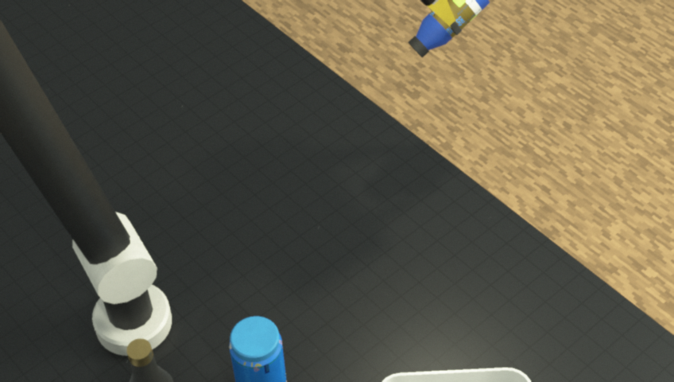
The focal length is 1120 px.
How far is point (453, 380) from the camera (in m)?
1.569
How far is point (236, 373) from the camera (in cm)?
150.8
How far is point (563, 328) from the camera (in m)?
1.643
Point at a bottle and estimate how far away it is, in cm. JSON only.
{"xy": [440, 29], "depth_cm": 154.3}
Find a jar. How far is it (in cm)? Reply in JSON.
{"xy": [257, 351], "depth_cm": 145.9}
